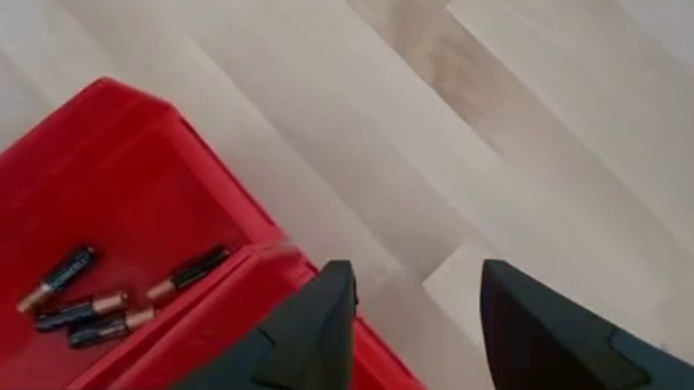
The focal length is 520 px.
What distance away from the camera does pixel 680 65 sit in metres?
0.345

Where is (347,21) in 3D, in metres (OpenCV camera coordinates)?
(0.001, -0.116, 0.351)

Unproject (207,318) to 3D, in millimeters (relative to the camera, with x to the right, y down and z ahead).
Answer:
(-58, 52, 223)

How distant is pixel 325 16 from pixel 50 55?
17.8 cm

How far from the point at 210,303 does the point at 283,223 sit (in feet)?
0.369

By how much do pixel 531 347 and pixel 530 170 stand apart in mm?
268

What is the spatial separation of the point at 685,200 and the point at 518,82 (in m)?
0.131

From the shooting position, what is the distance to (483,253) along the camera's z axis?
0.320 m

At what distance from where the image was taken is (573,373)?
0.222 feet

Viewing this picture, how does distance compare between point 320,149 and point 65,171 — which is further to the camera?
point 320,149

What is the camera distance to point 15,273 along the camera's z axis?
0.968 ft

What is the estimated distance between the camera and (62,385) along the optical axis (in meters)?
0.302

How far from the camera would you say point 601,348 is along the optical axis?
0.217ft

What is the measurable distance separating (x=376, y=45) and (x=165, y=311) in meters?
0.218

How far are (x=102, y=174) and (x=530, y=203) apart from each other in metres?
0.248

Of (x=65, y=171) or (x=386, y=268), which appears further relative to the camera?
(x=386, y=268)

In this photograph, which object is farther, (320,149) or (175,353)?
(320,149)

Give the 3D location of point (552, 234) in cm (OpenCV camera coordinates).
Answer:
(12.9, 2.5, 32.2)

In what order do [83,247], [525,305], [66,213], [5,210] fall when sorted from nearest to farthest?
[525,305] → [5,210] → [66,213] → [83,247]

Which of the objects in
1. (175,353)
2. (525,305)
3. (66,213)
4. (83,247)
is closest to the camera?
(525,305)

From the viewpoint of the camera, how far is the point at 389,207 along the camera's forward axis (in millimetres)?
326

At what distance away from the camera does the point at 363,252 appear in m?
0.320

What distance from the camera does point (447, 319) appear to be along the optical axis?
12.27 inches
